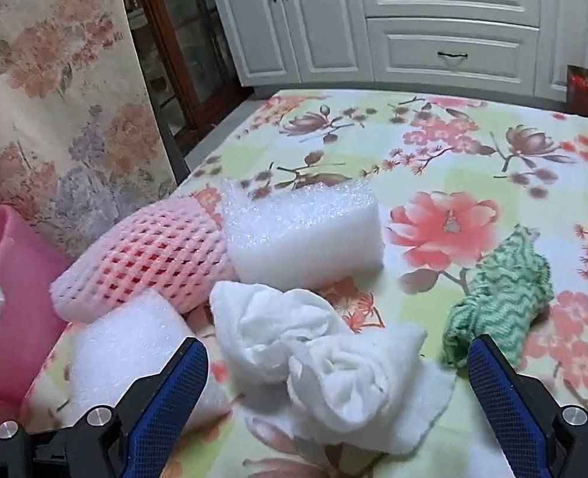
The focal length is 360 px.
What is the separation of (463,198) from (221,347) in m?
0.190

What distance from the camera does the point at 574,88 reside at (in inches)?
37.20

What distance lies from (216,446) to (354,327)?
3.97 inches

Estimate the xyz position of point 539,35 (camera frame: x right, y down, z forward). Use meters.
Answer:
(0.938, -0.826, 1.023)

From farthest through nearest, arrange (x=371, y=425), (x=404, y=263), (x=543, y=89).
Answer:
(x=543, y=89) > (x=404, y=263) > (x=371, y=425)

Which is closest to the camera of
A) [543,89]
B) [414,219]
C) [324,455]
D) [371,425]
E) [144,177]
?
[371,425]

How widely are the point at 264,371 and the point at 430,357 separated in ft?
0.275

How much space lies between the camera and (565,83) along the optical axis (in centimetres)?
109.4

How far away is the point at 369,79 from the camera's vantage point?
61.46 inches

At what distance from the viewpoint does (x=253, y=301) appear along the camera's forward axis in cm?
17.2

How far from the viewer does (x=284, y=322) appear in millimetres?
161

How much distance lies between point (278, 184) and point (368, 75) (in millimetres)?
1479

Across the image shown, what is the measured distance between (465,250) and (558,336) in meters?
0.079

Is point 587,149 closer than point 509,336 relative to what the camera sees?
No

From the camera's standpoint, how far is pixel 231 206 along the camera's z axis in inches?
8.40

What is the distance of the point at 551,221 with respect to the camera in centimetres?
20.2

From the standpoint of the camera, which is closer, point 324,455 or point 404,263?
point 324,455

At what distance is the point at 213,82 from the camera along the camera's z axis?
1.976m

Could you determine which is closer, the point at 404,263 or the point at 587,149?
the point at 404,263

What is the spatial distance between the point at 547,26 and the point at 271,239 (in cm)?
150.9

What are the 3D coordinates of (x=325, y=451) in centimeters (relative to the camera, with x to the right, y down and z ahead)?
(1.2, 10.0, 15.1)

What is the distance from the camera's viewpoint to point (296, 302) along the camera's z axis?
0.167 meters

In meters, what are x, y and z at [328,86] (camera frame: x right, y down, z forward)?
(0.156, -0.757, 1.688)
